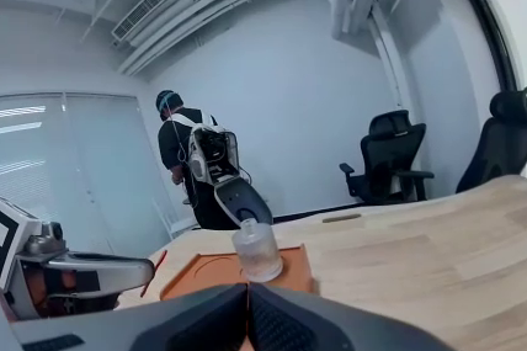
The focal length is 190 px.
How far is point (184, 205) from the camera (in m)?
2.617
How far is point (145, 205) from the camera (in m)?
2.278
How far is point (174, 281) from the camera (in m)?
0.324
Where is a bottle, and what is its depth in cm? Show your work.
Position in the image: (259, 256)
Edge pixels: (237, 256), (276, 243)
Apparent size = √((276 − 237)² + (256 − 243)²) = 41 px
Actual size ≈ 6.2 cm
Distance = focal length × actual size ÷ apparent size = 190 × 6.2 ÷ 41 = 28.7 cm
